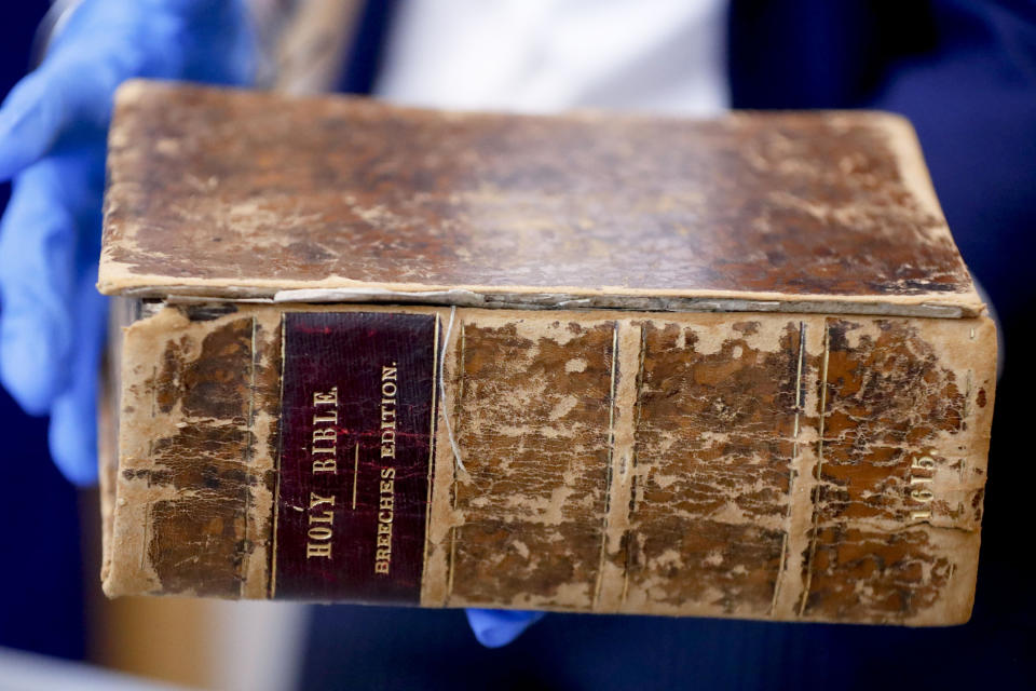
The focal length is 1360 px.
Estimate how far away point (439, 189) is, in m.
0.381
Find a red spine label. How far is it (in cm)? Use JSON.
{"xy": [354, 455], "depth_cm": 33.7}
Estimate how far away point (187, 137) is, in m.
0.389
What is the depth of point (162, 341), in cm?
32.3
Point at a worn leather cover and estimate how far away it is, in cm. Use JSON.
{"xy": [541, 400], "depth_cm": 33.6}
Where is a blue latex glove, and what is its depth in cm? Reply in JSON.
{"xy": [500, 625], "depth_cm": 37.7}
